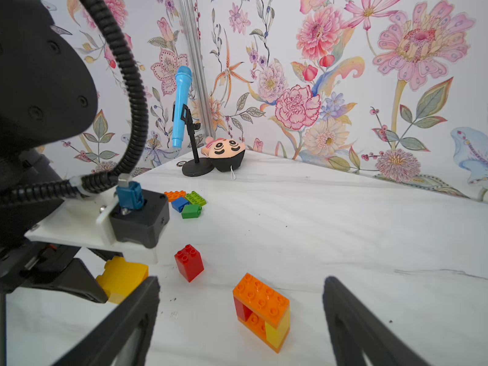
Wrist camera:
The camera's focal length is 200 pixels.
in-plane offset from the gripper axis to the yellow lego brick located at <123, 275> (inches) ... 5 left / 3 down
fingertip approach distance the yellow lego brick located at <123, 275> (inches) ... 3
